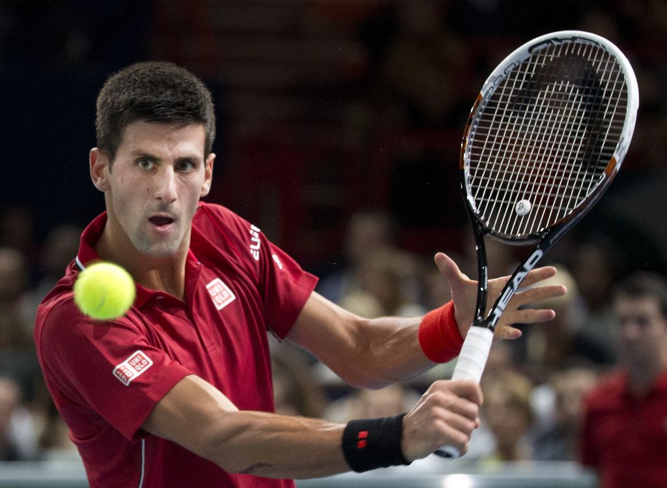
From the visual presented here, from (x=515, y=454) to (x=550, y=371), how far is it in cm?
118

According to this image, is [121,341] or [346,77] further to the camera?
[346,77]

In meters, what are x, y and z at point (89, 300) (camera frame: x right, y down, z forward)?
(-0.65, 0.15, 5.78)

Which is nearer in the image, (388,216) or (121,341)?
(121,341)

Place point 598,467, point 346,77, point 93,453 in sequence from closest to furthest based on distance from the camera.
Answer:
point 93,453, point 598,467, point 346,77

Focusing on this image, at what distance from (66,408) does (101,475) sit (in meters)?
0.23

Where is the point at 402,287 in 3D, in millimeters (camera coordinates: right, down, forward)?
(436, 277, 13742)

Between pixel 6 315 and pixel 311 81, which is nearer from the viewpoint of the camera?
pixel 6 315

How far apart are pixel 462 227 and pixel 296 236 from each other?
50.4 inches

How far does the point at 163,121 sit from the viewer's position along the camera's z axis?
238 inches

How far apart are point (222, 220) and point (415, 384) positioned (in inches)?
237

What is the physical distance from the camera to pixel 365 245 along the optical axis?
570 inches

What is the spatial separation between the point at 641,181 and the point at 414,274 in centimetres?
218

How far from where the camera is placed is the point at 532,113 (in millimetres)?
7309

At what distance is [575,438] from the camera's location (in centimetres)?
1255

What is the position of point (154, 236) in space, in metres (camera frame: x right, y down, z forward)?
(-0.50, -0.02, 6.04)

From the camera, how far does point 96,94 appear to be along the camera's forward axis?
1509 cm

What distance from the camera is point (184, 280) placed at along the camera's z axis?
6.50 meters

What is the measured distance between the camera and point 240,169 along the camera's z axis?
16.5 m

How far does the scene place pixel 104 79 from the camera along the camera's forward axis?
51.0 feet

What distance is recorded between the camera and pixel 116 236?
631 centimetres

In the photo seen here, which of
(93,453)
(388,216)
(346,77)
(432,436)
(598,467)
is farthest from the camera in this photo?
(346,77)

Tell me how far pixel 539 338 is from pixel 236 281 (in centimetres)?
664
